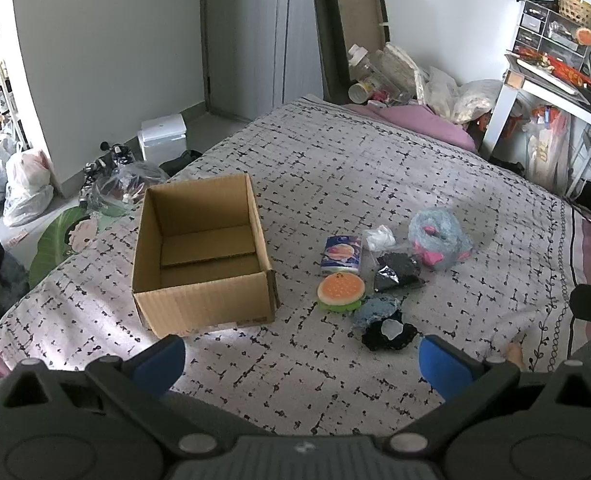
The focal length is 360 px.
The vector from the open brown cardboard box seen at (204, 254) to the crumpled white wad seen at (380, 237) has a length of 251 mm.
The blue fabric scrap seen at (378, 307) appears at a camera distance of 414 mm.
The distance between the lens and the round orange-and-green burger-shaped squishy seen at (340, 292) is 428 mm.
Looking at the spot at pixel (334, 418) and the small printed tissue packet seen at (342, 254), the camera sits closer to the spot at pixel (334, 418).
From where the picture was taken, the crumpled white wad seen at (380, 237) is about 496 mm away.
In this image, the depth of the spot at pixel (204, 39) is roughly 1557 mm.
